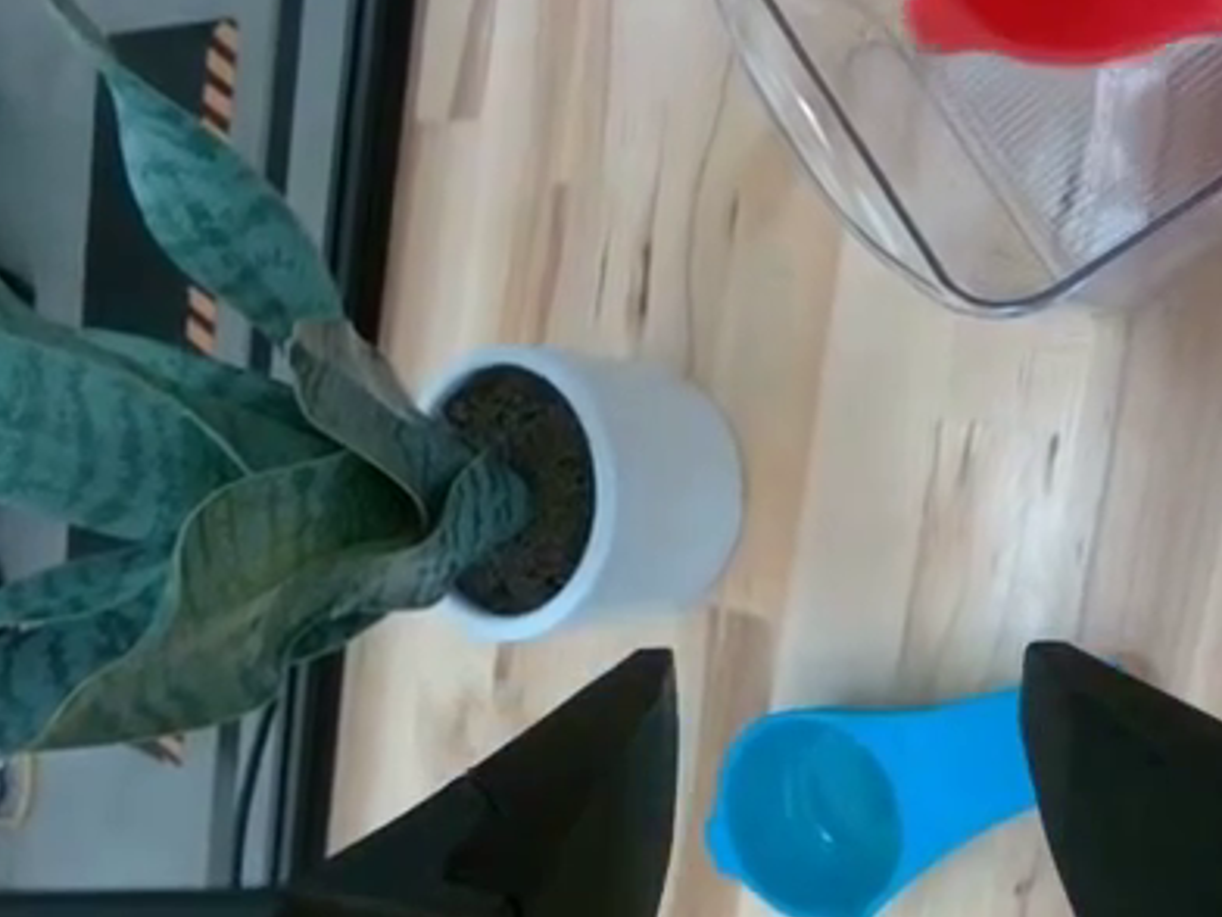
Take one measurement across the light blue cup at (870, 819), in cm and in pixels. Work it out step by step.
Real span ≈ 6.0 cm
Edge pixels: (860, 710), (879, 911)
Apparent span = √((879 − 860)² + (911 − 710)²) = 202 px
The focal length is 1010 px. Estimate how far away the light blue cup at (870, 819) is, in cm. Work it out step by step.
Distance from the camera = focal length × real span / apparent span = 1010 × 6.0 / 202 = 30.0 cm
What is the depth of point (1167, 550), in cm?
28.7
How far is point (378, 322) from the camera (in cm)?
45.7
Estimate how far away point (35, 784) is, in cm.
227.6
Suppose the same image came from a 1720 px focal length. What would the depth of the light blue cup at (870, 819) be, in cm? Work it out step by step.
Distance from the camera = focal length × real span / apparent span = 1720 × 6.0 / 202 = 51.1 cm
